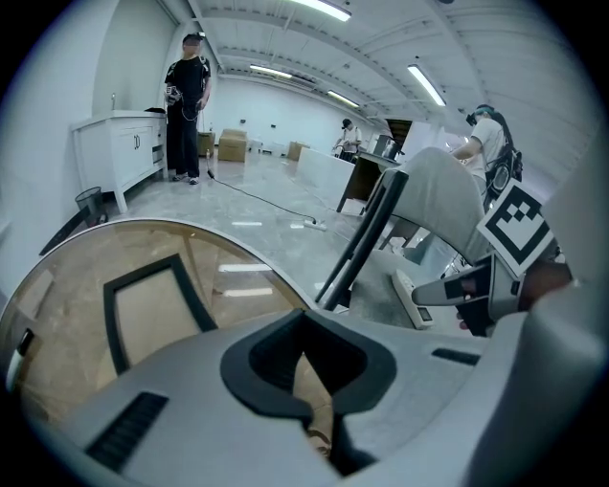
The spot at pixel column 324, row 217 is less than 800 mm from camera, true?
No.
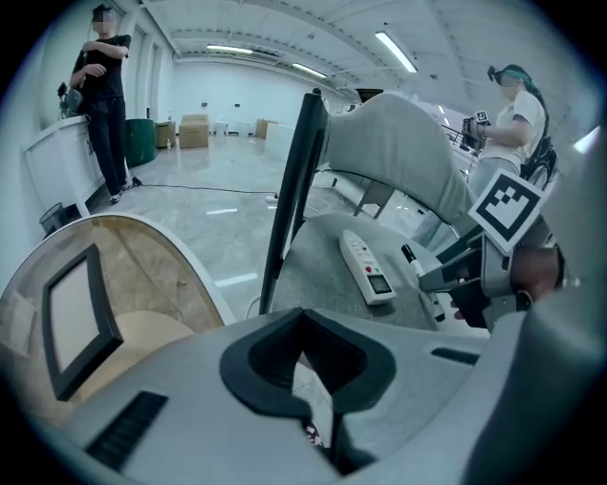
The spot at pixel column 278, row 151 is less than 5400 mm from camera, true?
Yes.
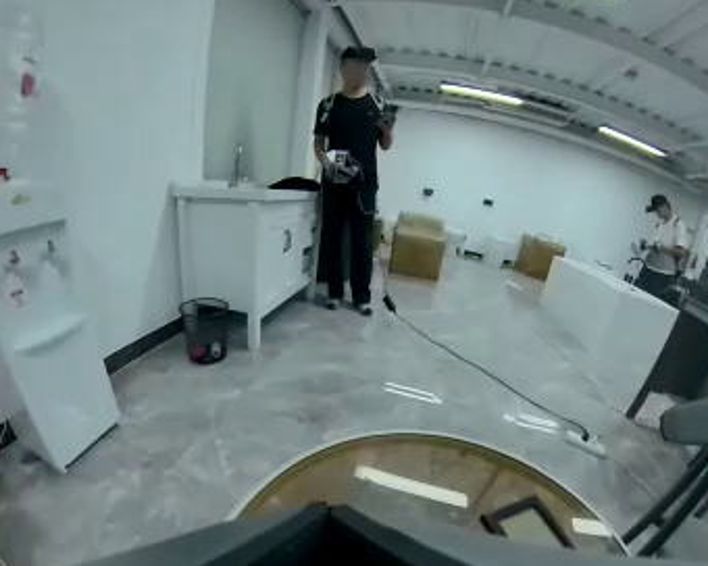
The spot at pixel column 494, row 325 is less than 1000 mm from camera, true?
No.
